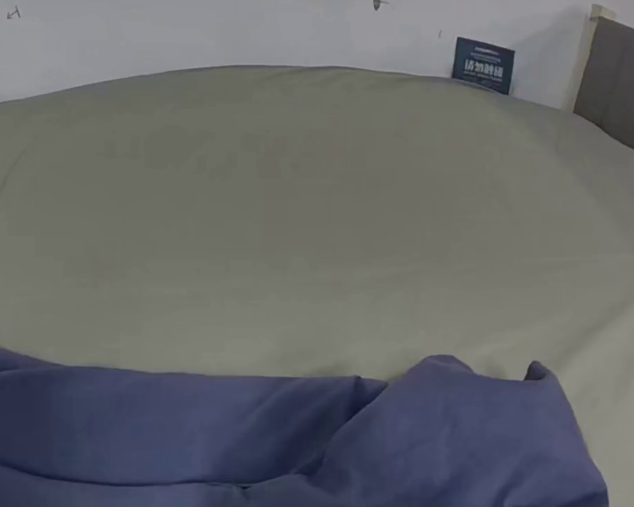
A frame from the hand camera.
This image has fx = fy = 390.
further back: the surface at (94, 262) or the surface at (273, 347):
the surface at (94, 262)
3D dist the surface at (560, 94) to the surface at (492, 103):
44.8 cm
the surface at (42, 312) z-depth:
26.9 cm
camera depth of the surface at (560, 94):
102.6 cm
3D dist the surface at (71, 33) to the surface at (42, 312):
100.7 cm
the surface at (71, 33) depth estimate:
86.8 cm
the surface at (430, 257) range from camera:
35.1 cm
point-to-point distance the surface at (273, 347)–the surface at (94, 262):
18.9 cm
